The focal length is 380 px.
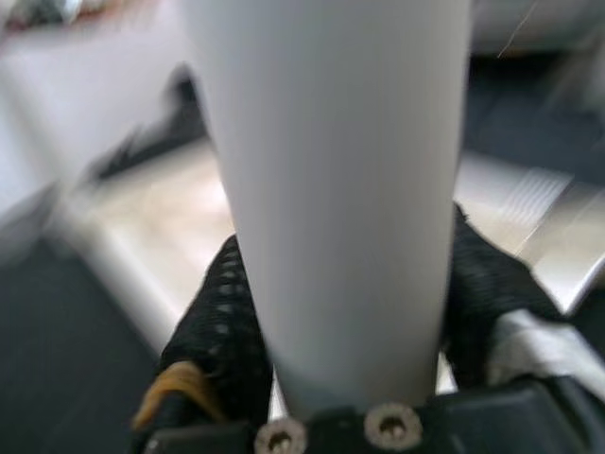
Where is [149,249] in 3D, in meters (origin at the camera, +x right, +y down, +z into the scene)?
(-0.132, 0.025, 0.330)

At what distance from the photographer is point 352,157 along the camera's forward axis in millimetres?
57

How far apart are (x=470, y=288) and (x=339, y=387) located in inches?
1.03

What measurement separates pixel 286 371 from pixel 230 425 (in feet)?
0.039

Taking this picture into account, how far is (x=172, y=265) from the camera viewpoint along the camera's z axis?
1.046 ft

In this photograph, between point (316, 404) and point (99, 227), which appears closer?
point (316, 404)

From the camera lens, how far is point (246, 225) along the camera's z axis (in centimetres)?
5.7

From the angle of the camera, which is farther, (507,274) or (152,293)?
(152,293)

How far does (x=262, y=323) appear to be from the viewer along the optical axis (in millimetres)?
62

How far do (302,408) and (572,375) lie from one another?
0.147 feet

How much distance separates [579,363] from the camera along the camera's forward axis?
63 millimetres

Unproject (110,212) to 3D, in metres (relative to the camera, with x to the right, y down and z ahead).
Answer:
(-0.187, -0.008, 0.370)

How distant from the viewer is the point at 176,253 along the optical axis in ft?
1.099

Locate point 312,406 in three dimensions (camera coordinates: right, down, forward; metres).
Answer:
(0.002, 0.032, 0.065)

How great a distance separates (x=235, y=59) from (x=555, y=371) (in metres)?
0.070

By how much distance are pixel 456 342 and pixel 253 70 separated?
5.2 cm

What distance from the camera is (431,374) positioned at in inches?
2.66

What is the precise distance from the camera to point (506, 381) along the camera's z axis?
0.206 feet

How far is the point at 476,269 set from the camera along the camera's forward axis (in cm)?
6.2

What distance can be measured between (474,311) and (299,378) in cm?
3.0
